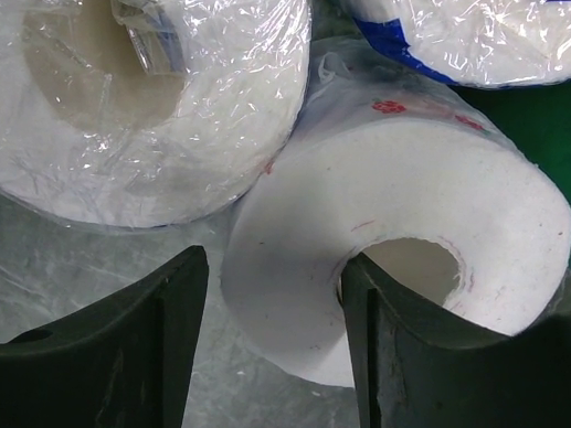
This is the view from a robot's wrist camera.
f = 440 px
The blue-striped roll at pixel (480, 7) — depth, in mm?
97
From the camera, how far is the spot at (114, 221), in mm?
128
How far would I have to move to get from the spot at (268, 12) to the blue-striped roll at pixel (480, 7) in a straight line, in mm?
49
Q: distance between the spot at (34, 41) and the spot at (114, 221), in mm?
51
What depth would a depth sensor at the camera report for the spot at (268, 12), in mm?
103
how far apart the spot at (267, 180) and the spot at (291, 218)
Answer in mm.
13
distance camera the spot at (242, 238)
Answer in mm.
129
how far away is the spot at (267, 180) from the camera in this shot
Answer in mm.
123
